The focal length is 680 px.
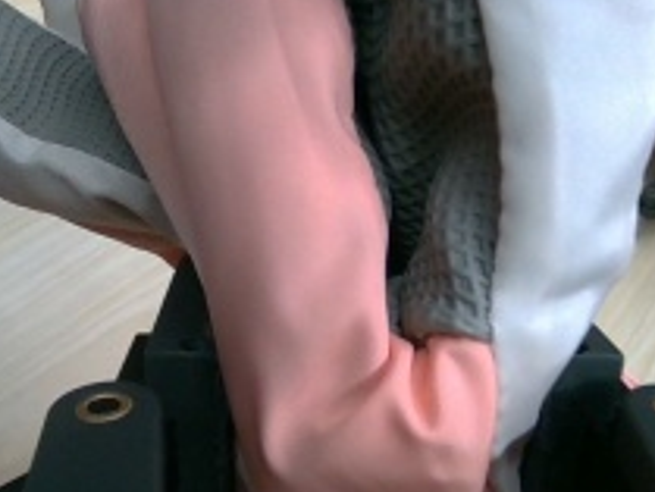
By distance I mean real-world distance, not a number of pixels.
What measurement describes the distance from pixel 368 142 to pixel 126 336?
0.21 meters

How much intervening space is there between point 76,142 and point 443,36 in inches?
1.99

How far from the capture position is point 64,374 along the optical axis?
0.25 meters

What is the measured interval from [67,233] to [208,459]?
22.2cm

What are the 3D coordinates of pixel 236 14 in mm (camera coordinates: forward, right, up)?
(66, -9, 23)

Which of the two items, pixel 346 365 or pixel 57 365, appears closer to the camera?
pixel 346 365

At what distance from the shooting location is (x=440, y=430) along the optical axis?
0.07 meters

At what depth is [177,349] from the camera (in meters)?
0.08

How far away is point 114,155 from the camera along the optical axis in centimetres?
8.9

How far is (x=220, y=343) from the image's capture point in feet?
0.24

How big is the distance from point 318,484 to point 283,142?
35 millimetres

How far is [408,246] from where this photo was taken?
0.08 m

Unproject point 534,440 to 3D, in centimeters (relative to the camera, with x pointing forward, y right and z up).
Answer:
(7.9, 2.4, -2.2)

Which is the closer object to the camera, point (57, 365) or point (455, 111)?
point (455, 111)

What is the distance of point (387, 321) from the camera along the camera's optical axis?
71mm

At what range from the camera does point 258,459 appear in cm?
7.2

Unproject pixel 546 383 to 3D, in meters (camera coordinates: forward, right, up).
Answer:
(0.076, 0.024, -0.015)

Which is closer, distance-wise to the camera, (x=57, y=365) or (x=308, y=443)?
(x=308, y=443)

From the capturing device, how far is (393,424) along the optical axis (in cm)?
6.8

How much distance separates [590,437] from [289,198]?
45 mm
